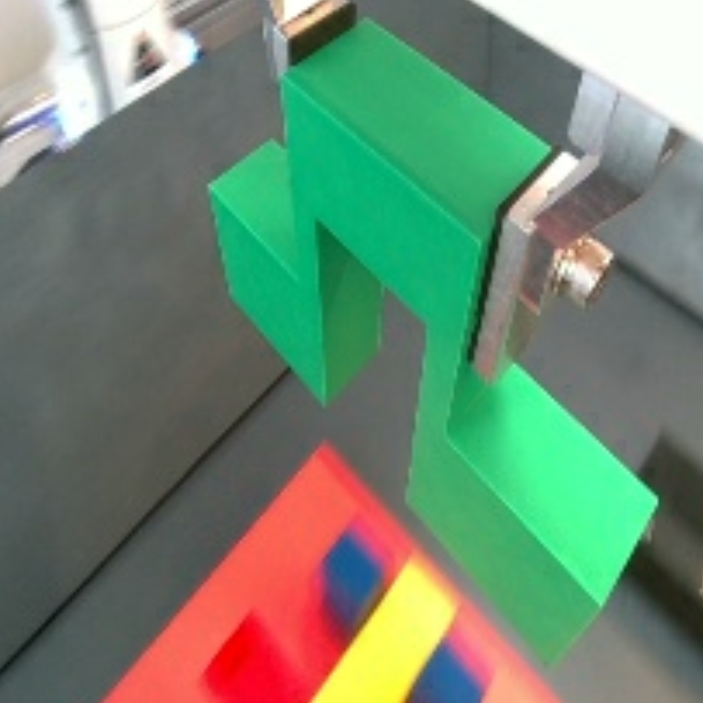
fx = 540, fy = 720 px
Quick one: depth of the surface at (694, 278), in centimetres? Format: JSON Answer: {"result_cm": 51.9}
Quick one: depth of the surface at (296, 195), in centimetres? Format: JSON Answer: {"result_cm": 16.6}
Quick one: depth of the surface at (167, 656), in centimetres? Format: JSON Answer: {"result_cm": 33.0}
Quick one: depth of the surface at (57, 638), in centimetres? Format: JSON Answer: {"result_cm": 39.0}
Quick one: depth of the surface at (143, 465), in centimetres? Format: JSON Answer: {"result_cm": 42.4}
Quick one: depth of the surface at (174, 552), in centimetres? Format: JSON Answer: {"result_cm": 42.0}
